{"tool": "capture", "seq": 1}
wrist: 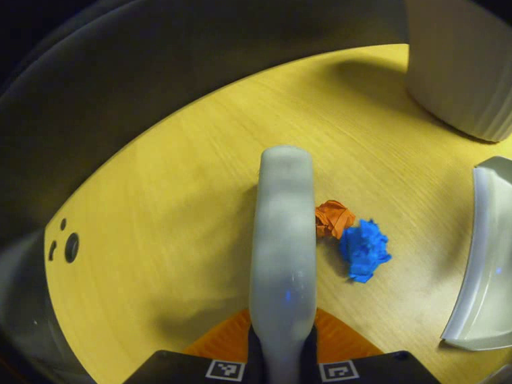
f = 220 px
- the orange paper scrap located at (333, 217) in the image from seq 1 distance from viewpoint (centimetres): 14.7
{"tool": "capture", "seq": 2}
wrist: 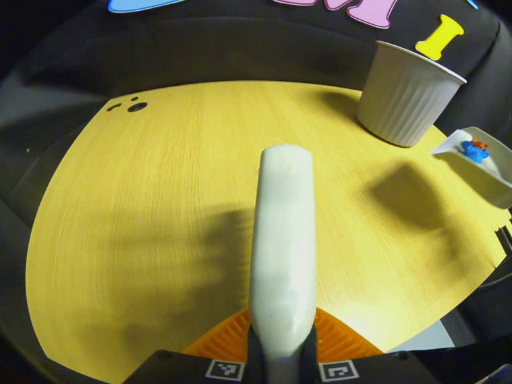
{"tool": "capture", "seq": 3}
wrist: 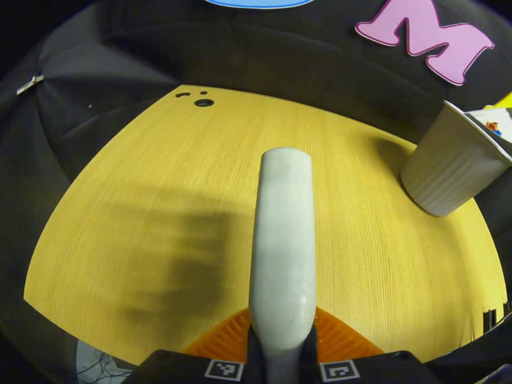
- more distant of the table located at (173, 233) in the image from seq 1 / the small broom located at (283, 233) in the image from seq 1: table
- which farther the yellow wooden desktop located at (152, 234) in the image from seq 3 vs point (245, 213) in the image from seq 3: point (245, 213) in the image from seq 3
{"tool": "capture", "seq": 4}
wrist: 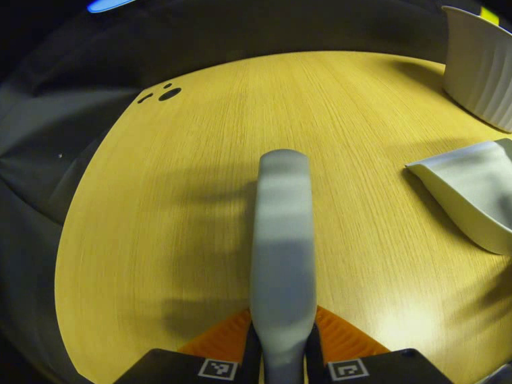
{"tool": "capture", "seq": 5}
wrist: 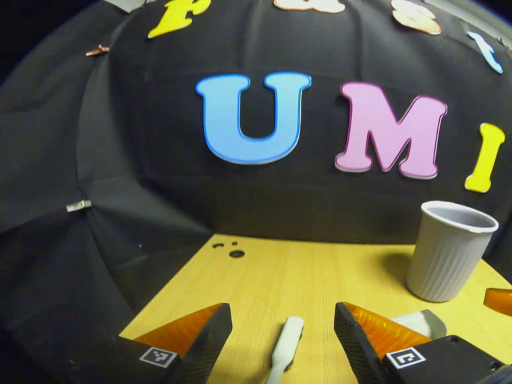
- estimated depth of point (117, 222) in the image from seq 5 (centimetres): 64.7
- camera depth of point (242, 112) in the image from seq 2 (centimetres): 42.9
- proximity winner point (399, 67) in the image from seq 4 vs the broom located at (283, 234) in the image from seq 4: broom located at (283, 234) in the image from seq 4
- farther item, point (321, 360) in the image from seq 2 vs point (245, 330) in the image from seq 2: point (245, 330) in the image from seq 2
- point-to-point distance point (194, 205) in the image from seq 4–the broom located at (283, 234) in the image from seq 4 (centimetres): 11.1
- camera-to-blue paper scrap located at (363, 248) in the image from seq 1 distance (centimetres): 12.2
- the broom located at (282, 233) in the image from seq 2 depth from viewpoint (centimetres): 11.6
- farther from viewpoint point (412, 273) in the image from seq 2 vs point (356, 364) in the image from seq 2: point (412, 273) in the image from seq 2
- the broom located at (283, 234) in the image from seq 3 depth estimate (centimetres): 11.4
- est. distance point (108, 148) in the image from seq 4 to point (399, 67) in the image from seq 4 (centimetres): 62.1
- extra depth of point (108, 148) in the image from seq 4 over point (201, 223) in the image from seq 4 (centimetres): 15.2
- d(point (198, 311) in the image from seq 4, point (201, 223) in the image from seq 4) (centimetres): 8.7
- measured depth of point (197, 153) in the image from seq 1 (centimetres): 25.0
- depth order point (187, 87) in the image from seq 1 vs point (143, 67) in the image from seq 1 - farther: point (187, 87) in the image from seq 1
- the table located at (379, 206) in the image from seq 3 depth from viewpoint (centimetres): 35.6
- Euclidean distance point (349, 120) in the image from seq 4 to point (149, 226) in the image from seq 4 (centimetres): 25.8
